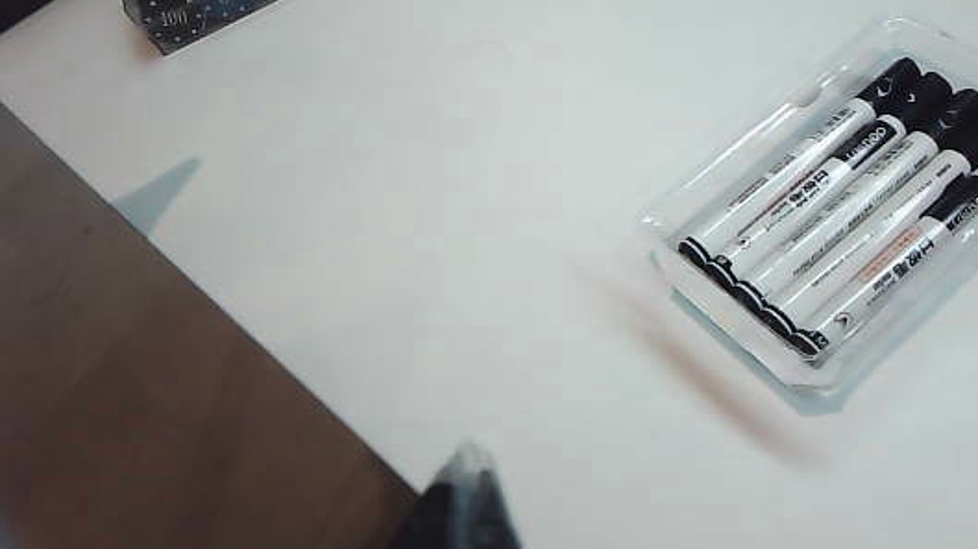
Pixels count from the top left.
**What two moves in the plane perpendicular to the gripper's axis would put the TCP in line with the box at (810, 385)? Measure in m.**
right 0.105, then down 0.153

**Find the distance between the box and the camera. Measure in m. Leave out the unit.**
0.312

